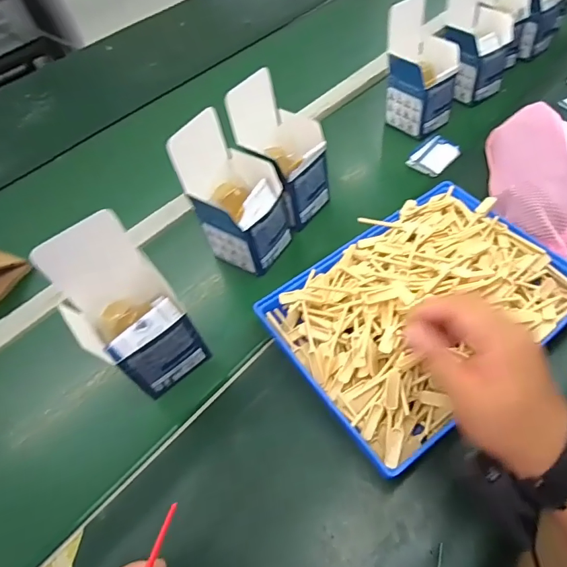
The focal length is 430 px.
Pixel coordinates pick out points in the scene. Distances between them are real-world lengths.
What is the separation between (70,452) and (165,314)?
98.8 centimetres

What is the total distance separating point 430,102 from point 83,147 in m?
0.698

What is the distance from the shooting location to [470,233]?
19.79 inches

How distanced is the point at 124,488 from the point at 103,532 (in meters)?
0.038

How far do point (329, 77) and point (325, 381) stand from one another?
110.1 centimetres

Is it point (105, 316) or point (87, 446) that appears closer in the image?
point (105, 316)

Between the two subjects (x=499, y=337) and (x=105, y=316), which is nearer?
(x=499, y=337)

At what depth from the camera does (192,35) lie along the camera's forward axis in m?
1.155

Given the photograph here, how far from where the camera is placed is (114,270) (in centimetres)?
44.8

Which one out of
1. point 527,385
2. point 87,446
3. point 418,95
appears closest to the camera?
point 527,385

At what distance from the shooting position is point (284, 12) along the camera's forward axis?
1.192 metres

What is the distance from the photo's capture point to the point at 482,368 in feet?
0.899

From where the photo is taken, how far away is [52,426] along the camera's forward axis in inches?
43.28

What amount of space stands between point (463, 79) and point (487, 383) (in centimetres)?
66.0

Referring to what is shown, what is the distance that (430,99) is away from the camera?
0.648 metres

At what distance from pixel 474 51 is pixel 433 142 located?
0.171 metres

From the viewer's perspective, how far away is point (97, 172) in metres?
0.967

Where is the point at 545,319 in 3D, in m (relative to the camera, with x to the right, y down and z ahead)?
(0.278, 0.038, 0.433)

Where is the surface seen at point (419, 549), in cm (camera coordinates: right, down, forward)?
(12.0, 23.3, 37.3)

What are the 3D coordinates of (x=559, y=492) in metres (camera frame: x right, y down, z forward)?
(0.183, 0.138, 0.271)

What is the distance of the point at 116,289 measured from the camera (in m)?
0.463

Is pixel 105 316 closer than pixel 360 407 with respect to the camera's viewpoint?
No

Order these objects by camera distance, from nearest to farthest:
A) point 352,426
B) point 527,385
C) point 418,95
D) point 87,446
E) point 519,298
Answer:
point 527,385 < point 352,426 < point 519,298 < point 418,95 < point 87,446
